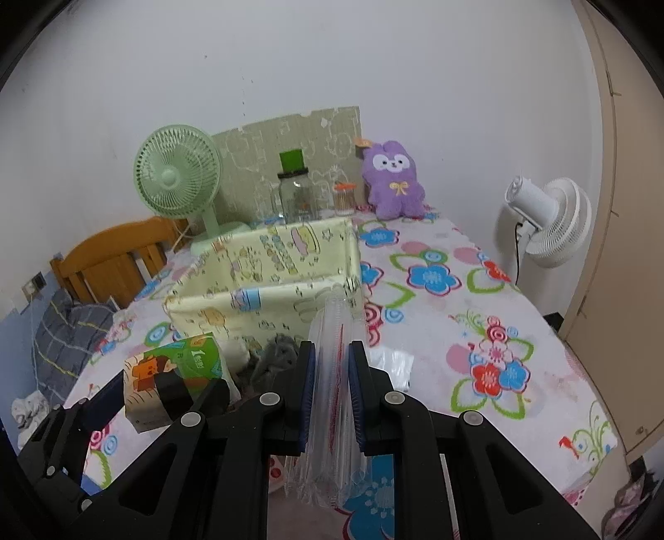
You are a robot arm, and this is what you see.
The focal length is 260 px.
What's the 3D distance the dark grey cloth @ column 278, row 357 to the surface at column 233, row 282?
(1) 12 inches
(2) 17 inches
(3) 8 inches
(4) 26 inches
3
So how far away from us is the bin @ column 265, row 291 in this picture?
(1) 15 inches
(2) 8 inches
(3) 4 inches
(4) 2 inches
2
What depth does the camera see the dark grey cloth @ column 278, row 357 at?
(1) 8 inches
(2) 15 inches
(3) 4 inches
(4) 30 inches
1
The white fan @ column 543, row 224 is how far from the camera?
(1) 11 inches
(2) 37 inches
(3) 6 inches
(4) 20 inches
4
i need the depth for the surface at column 138, row 306
(1) 11 inches
(2) 4 inches
(3) 16 inches
(4) 7 inches
3
Measure how far the bin @ column 265, row 291 and the white fan @ column 543, row 224 are from each other.
(1) 18 inches
(2) 29 inches
(3) 12 inches
2
